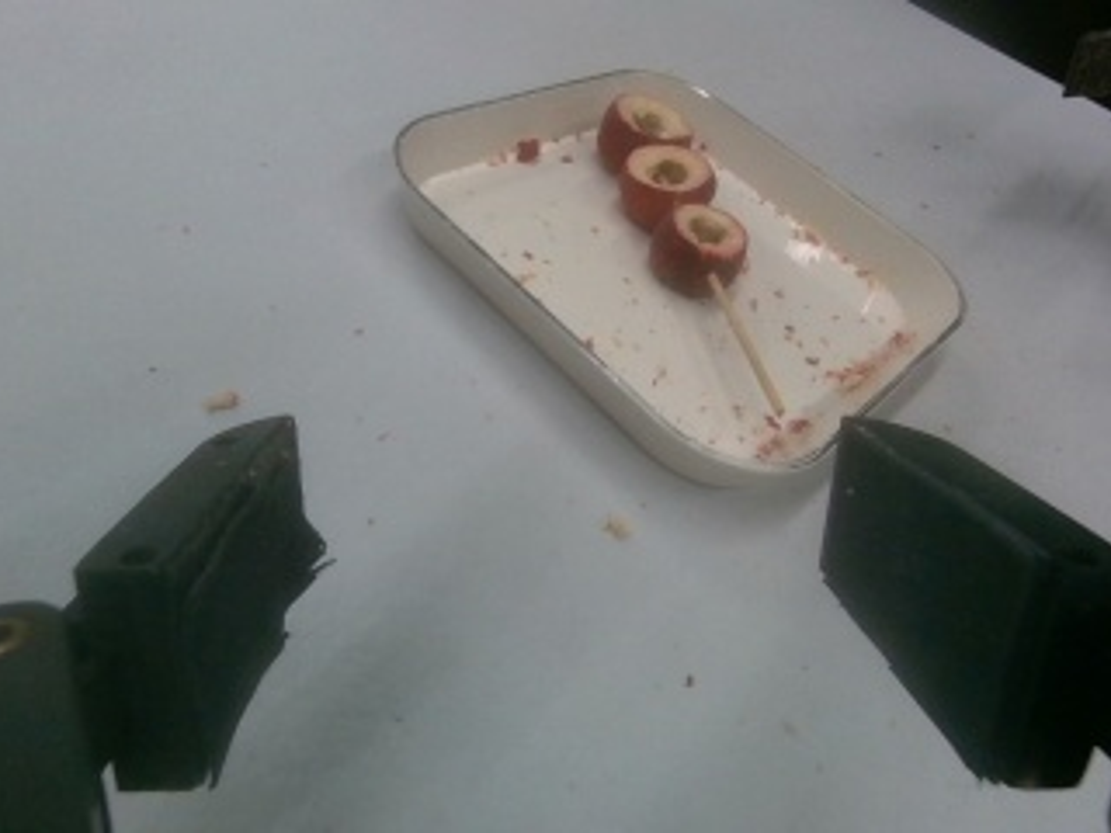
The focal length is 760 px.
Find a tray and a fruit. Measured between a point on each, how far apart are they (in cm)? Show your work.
Tray: pixel (848, 296), depth: about 25.5 cm
Fruit: pixel (668, 178), depth: about 24.8 cm
Gap across the image: about 7.3 cm
Depth gap = 25.5 - 24.8 = 0.7 cm
Distance = sqrt(gap across the image^2 + depth gap^2) = sqrt(7.3^2 + 0.7^2) = 7.3 cm
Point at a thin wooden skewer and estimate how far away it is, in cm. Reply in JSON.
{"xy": [716, 286], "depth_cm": 21.9}
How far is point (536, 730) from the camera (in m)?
0.14
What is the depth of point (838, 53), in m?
0.40
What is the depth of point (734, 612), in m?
0.17
